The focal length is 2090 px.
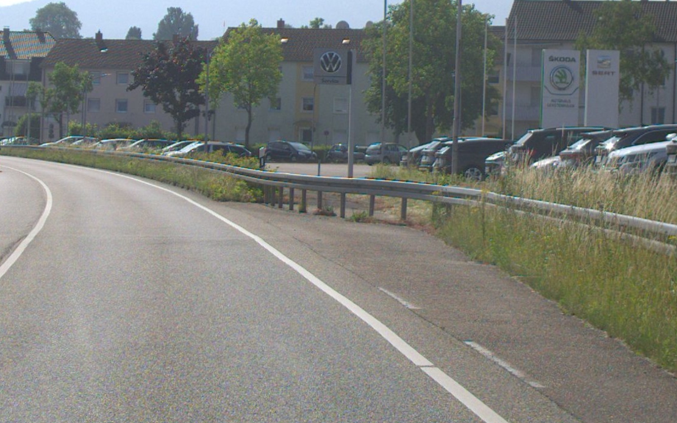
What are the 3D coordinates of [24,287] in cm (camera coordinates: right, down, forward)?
(-326, 79, 2163)

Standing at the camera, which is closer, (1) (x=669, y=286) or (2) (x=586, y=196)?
(1) (x=669, y=286)

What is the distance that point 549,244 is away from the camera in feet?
83.2

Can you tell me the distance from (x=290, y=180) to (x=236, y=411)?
35.9 meters

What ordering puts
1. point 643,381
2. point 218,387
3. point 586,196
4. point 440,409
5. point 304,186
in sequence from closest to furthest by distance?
point 440,409 → point 218,387 → point 643,381 → point 586,196 → point 304,186

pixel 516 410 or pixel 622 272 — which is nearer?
pixel 516 410

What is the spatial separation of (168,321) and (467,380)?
463 cm

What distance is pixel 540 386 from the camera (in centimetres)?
1353

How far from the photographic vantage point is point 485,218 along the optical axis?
3389 centimetres

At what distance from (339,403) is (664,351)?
13.0 feet

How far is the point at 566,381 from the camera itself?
13954 mm

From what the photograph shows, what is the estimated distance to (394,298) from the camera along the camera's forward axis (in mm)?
20953

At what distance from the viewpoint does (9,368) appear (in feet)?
46.5

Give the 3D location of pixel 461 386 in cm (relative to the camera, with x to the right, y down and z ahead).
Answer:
(78, 111, 1333)

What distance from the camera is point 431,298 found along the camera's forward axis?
20888 mm

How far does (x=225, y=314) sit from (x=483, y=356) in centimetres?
389

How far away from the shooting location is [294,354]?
15324 mm

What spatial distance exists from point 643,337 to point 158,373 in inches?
185

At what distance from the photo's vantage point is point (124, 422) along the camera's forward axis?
452 inches

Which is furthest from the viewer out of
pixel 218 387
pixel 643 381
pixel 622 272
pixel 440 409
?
pixel 622 272

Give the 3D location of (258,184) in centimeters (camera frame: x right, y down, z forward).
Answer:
(-202, -66, 5251)

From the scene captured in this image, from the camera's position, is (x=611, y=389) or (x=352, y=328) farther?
(x=352, y=328)

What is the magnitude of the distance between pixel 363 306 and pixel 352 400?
700 cm
